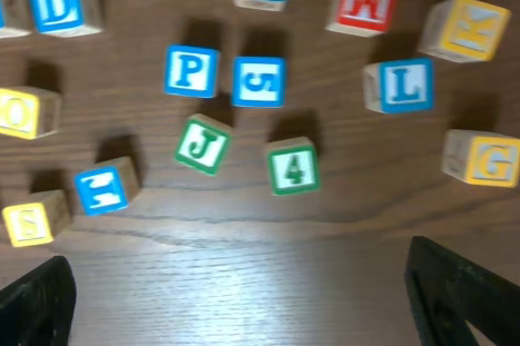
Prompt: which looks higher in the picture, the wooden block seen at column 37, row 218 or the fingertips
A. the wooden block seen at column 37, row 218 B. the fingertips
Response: A

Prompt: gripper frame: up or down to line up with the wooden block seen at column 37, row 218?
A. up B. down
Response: B

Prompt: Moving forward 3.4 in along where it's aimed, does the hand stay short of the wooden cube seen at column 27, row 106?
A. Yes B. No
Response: A

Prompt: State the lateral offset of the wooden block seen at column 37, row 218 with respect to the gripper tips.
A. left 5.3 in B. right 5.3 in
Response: A

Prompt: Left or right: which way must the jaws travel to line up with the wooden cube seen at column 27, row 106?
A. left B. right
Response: A

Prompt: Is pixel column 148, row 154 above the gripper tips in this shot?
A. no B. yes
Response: B

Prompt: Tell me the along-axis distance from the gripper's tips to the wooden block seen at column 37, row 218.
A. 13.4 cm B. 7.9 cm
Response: A

